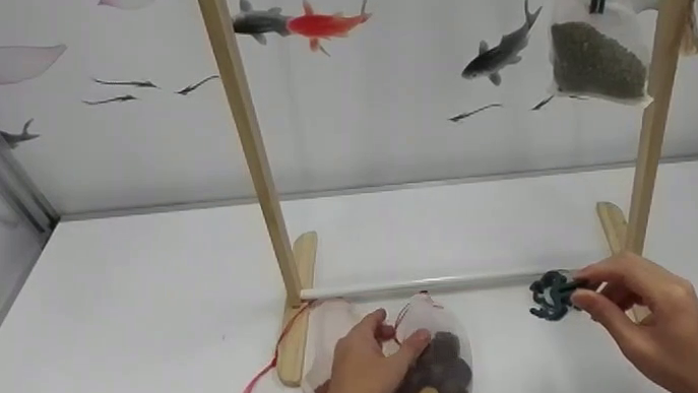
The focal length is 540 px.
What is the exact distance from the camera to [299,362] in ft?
2.095

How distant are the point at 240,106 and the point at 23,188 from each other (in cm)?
58.1

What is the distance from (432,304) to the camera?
632 mm

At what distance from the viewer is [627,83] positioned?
1.324 ft

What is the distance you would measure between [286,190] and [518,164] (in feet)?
1.213

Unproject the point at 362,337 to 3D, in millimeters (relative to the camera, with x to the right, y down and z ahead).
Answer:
(16, 149, 576)

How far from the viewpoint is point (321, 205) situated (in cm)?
84.4

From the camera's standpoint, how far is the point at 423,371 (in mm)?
578

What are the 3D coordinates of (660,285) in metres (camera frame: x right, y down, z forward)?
(0.240, 0.069, 0.389)

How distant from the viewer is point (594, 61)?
0.415 meters

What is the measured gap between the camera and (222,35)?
41.3 centimetres

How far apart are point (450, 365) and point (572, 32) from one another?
37.3 centimetres

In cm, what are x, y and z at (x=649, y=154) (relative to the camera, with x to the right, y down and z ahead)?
(29.4, -4.2, 49.6)

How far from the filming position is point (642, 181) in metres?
0.532

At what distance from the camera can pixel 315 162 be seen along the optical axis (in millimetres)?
848
